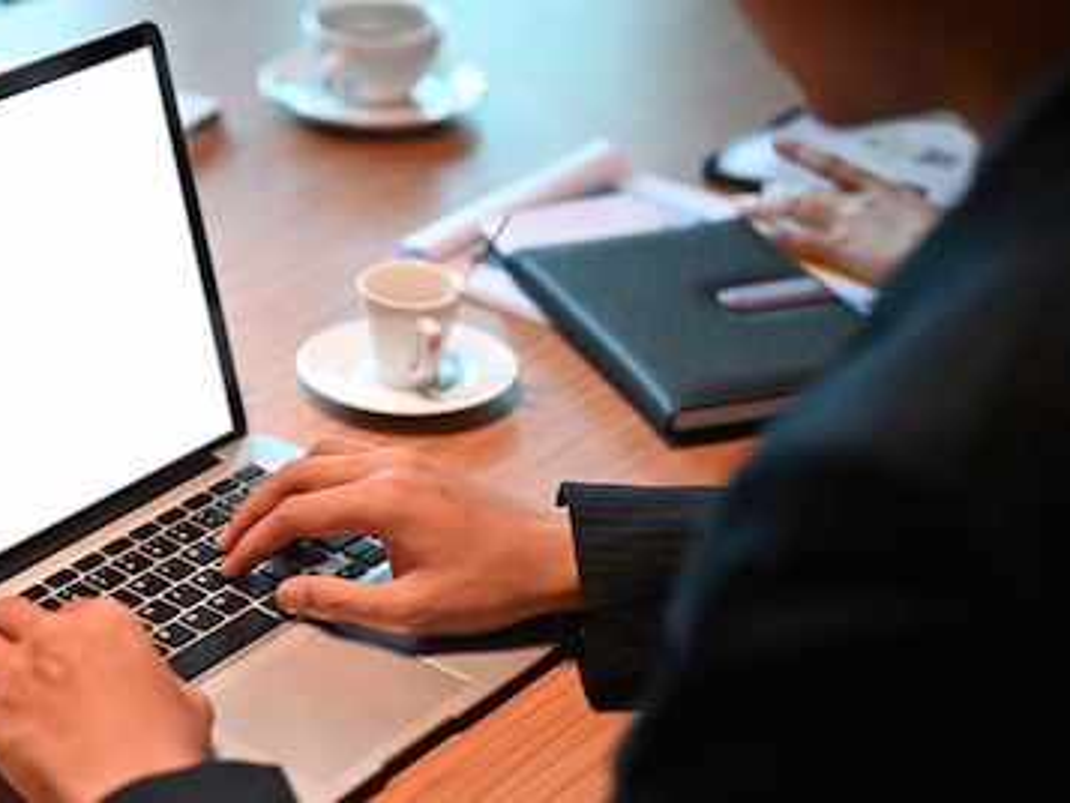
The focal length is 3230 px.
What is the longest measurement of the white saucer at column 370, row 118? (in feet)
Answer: 0.5 ft
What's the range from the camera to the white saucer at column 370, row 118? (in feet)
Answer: 6.9 ft
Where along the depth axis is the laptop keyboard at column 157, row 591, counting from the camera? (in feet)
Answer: 5.0 ft
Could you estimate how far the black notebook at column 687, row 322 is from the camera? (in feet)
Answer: 5.8 ft
